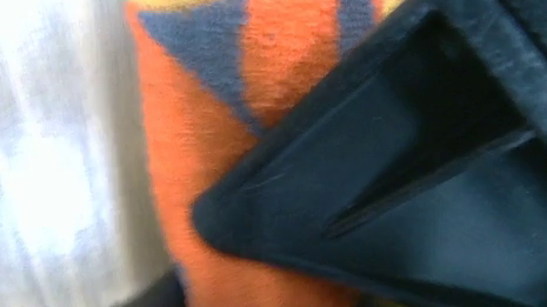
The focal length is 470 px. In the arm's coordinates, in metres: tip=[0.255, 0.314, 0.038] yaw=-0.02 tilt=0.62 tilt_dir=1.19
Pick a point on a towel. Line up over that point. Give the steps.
Towel: pixel (241, 22)
Going straight down, the gripper lands at: (268, 271)
Error right in the picture: about -0.011 m
Error up in the picture: about 0.071 m
Picture right, in the arm's axes = (cos(yaw), sin(yaw)) = (cos(-0.02), sin(-0.02)) = (1.000, -0.020)
Picture up, in the arm's axes = (-sin(yaw), cos(yaw)) = (0.020, 1.000)
Move = error right * picture right + error up * picture up = -0.011 * (1.000, -0.020) + 0.071 * (0.020, 1.000) = (-0.010, 0.071) m
Target = tip + move = (0.255, 0.314) + (-0.010, 0.071) = (0.245, 0.385) m
Distance to move = sqrt((-0.010)^2 + 0.071^2) = 0.072 m
Lined up before moving (within 0.02 m)? 0.072 >= 0.02, so no
